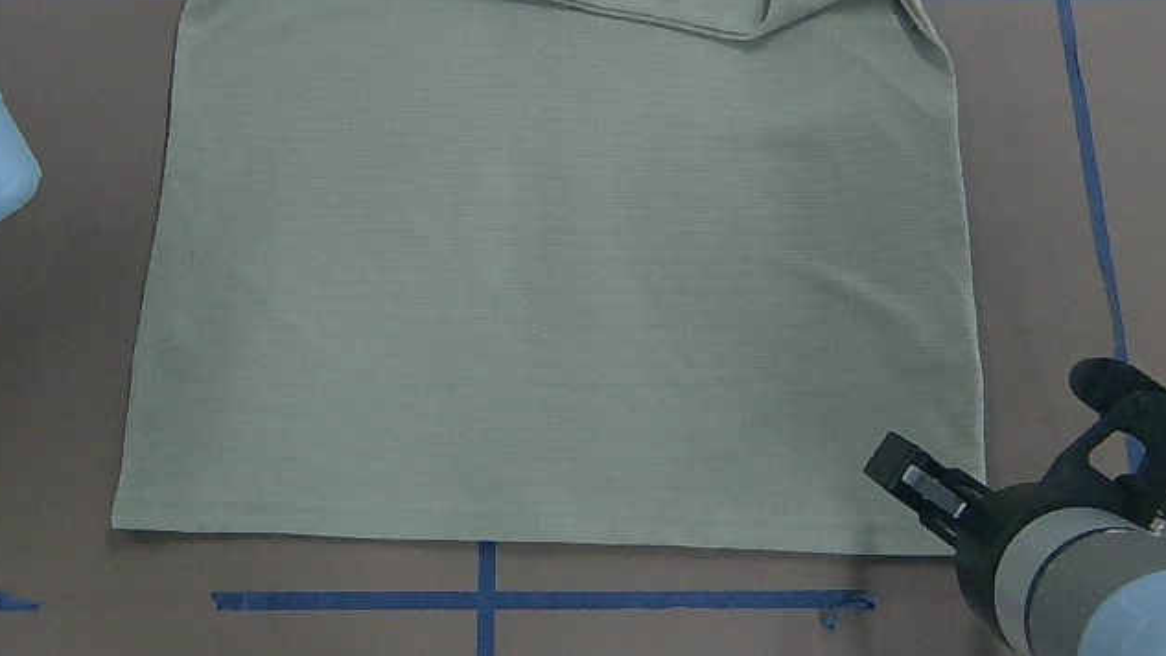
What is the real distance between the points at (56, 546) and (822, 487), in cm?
45.9
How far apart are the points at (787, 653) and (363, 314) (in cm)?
32.4
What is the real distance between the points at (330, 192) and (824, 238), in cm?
32.3
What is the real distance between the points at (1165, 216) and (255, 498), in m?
0.61
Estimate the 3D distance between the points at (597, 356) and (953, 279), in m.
0.23
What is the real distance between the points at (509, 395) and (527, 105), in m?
0.20
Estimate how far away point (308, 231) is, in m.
0.83
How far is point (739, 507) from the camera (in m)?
0.77
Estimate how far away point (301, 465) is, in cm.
78.2
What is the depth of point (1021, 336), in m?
0.82
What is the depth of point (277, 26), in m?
0.89
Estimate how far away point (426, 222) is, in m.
0.84
